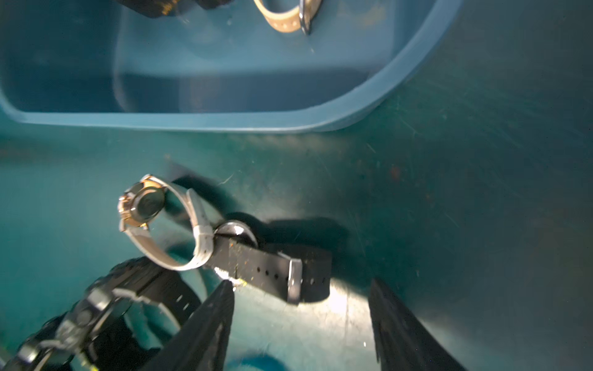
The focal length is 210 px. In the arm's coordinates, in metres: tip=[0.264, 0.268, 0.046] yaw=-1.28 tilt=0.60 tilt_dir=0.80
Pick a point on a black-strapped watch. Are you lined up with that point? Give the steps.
Black-strapped watch: at (269, 270)
Going straight down, the gripper lands at: (301, 290)
Error right in the image ≈ -0.019 m
Error up in the image ≈ 0.007 m
Image right, in the arm's axes = (cos(yaw), sin(yaw)) = (cos(-1.28), sin(-1.28)) = (0.287, -0.958)
Image up, in the arm's axes = (-sin(yaw), cos(yaw)) = (0.958, 0.287)
Move = error right × image right + error up × image up = -0.019 × (0.287, -0.958) + 0.007 × (0.958, 0.287) = (0.001, 0.020) m
Goal = tip + move = (0.264, 0.268) + (0.001, 0.020) = (0.265, 0.288) m
Length of the move = √(0.001² + 0.020²) = 0.02002 m
Lined up (within 0.02 m)? 0.02002 ≥ 0.02, so no
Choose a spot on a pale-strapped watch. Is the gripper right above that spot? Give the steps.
Pale-strapped watch: at (166, 225)
Going straight down, the gripper lands at: (301, 290)
Error right in the image ≈ -0.120 m
Error up in the image ≈ 0.019 m
Image right, in the arm's axes = (cos(yaw), sin(yaw)) = (cos(-1.28), sin(-1.28)) = (0.287, -0.958)
Image up, in the arm's axes = (-sin(yaw), cos(yaw)) = (0.958, 0.287)
Move = error right × image right + error up × image up = -0.120 × (0.287, -0.958) + 0.019 × (0.958, 0.287) = (-0.016, 0.120) m
Goal = tip + move = (0.264, 0.268) + (-0.016, 0.120) = (0.248, 0.388) m
Length of the move = √((-0.016)² + 0.120²) = 0.121 m
Lined up (within 0.02 m)? 0.121 ≥ 0.02, so no
